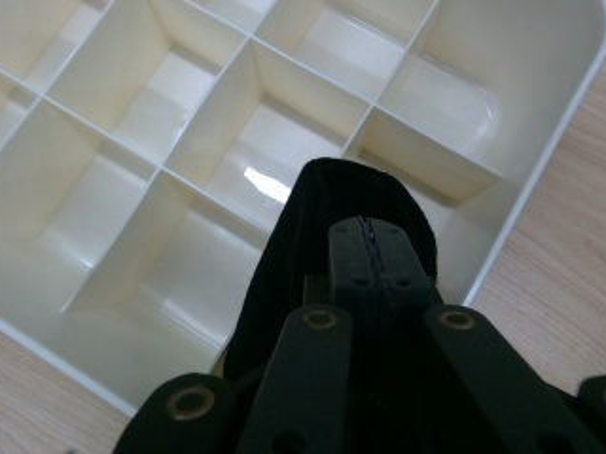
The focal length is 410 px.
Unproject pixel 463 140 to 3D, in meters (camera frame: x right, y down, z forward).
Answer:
(0.081, -0.044, 0.203)

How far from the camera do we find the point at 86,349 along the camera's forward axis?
138mm

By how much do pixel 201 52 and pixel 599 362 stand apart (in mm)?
246

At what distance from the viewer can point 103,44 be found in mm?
179

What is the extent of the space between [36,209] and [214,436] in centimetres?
18.7

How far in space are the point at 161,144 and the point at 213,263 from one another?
0.219 feet

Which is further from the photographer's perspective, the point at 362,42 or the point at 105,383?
the point at 362,42

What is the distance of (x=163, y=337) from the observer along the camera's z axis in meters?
0.19

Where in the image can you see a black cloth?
(277, 275)

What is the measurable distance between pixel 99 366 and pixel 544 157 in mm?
153

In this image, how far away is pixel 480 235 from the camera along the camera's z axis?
14.1 cm

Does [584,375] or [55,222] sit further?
[55,222]

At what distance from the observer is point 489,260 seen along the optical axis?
0.12 metres

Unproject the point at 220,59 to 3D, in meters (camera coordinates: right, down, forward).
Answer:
(-0.041, -0.083, 0.207)

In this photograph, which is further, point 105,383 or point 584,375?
point 584,375

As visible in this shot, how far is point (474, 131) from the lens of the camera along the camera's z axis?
0.20 meters

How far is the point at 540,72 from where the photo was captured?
0.17m

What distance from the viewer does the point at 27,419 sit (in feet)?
0.64
